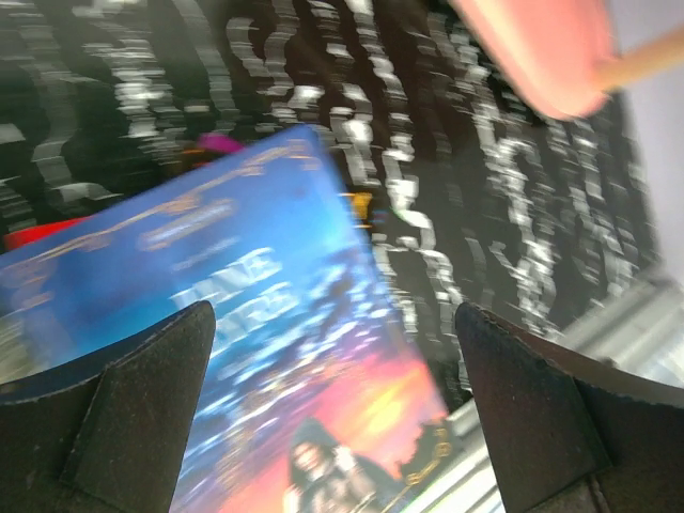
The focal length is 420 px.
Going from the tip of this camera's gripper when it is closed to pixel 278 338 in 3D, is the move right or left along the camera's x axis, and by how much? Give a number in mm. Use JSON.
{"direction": "left", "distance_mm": 29}

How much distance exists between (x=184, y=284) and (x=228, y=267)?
20mm

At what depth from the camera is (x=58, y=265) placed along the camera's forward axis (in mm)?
160

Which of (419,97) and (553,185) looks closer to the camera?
(419,97)

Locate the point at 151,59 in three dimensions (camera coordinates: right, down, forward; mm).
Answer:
(-117, -123, 252)

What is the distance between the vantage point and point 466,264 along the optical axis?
1.235ft

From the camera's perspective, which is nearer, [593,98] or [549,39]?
[549,39]

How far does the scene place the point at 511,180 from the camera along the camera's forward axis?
41.2 centimetres

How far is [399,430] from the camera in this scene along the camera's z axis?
227mm

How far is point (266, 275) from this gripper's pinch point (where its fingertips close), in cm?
5.9

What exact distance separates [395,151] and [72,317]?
26.0cm

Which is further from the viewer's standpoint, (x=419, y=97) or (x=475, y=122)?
(x=475, y=122)

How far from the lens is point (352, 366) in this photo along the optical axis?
0.706ft

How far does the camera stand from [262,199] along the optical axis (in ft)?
0.64

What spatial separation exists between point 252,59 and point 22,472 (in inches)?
11.05

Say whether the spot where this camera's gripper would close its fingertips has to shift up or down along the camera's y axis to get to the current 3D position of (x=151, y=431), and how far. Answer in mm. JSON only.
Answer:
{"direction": "down", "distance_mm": 23}

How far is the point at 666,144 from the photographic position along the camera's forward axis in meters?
0.53

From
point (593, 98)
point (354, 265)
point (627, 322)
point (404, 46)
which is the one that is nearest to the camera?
point (354, 265)

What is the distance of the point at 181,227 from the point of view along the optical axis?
0.18m

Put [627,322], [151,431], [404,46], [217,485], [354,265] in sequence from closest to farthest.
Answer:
1. [151,431]
2. [217,485]
3. [354,265]
4. [404,46]
5. [627,322]

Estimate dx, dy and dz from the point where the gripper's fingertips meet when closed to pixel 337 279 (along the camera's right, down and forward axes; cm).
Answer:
(-0.1, -1.0, 6.3)

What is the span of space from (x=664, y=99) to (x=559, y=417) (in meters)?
0.61

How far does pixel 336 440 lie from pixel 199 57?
0.25 metres

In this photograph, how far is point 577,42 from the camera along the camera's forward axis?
1.406 feet

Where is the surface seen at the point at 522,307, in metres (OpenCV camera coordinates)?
(0.177, 0.046, 0.412)

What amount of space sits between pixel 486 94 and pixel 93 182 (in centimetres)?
34.6

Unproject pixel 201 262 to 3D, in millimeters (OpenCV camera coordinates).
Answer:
(-63, 1, 183)
